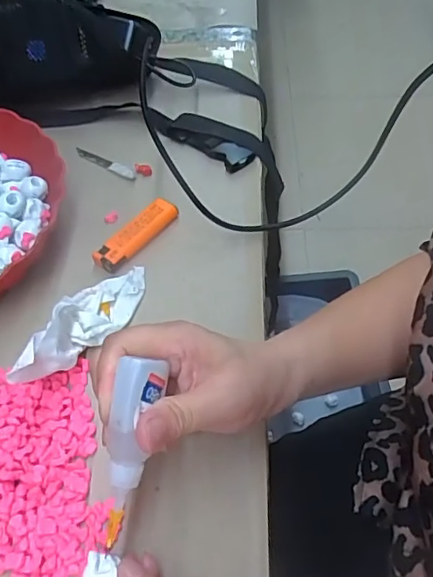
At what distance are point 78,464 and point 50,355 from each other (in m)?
0.069

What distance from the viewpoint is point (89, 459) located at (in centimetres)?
33.8

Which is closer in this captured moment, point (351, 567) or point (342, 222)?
point (351, 567)

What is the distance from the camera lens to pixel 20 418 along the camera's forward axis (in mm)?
344

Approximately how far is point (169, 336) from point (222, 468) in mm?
101

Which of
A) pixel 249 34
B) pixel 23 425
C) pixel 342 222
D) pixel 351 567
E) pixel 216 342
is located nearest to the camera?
pixel 216 342

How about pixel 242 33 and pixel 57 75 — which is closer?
pixel 57 75

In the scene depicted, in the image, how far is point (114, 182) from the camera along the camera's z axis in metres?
0.492

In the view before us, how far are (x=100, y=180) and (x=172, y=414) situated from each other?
0.292 metres

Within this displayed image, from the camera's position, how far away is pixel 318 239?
1480 millimetres

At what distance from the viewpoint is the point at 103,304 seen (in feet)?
1.311

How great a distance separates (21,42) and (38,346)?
13.56 inches

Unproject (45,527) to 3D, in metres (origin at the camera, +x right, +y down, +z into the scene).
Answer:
(-0.098, 0.137, 0.311)

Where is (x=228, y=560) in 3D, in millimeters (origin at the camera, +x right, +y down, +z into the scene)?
(7, 154, 309)

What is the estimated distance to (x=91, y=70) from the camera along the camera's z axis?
53.9 cm

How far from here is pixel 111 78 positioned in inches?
21.67

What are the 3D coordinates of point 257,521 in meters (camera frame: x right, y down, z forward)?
(0.025, 0.138, 0.321)

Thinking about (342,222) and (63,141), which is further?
(342,222)

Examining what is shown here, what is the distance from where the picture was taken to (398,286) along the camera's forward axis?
387 millimetres

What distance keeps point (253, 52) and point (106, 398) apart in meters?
0.505

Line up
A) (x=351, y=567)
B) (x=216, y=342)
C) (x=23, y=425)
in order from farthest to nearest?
(x=351, y=567)
(x=23, y=425)
(x=216, y=342)

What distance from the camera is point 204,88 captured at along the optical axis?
22.34 inches

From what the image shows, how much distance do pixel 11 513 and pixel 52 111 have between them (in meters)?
0.417
